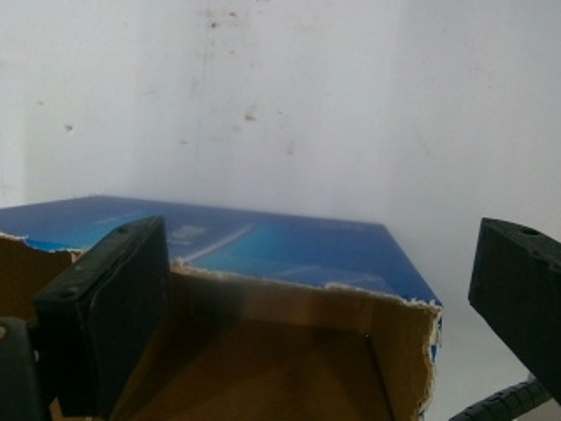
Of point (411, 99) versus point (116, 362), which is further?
point (411, 99)

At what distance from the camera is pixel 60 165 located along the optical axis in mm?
329

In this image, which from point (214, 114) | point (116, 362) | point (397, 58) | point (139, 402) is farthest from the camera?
point (214, 114)

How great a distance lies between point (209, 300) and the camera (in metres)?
0.328

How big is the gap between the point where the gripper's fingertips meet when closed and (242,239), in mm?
102

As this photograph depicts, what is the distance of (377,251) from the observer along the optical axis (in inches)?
8.52

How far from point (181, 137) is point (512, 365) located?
333 mm

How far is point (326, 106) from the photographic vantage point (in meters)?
0.297

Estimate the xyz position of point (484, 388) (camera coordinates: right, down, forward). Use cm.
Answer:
(17.3, 15.0, 31.8)

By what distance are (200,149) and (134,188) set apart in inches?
2.67

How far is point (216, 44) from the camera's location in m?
0.299

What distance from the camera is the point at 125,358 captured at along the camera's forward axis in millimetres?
78

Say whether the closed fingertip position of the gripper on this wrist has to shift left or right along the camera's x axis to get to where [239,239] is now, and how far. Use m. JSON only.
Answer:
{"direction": "left", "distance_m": 0.033}

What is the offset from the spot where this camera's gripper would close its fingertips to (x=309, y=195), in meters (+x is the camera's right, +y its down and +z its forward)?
(0.013, -0.020, 0.195)

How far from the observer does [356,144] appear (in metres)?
0.299

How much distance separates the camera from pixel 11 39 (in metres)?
0.316

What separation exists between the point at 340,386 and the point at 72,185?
272mm

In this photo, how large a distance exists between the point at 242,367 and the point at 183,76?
0.225m

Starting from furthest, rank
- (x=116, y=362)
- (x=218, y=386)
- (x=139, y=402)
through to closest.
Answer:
(x=218, y=386), (x=139, y=402), (x=116, y=362)

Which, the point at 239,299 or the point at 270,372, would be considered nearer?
the point at 270,372

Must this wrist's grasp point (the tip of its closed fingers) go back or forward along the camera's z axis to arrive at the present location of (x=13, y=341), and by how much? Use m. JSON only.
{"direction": "back", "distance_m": 0.053}

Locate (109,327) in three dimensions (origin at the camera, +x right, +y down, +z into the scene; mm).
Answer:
(-32, 22, 71)

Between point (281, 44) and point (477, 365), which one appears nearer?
point (281, 44)

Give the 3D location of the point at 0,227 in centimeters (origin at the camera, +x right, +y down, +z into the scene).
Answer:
(-13.2, 0.8, 17.9)

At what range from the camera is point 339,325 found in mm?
320

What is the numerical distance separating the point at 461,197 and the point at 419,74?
0.328ft

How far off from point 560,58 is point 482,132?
0.240ft
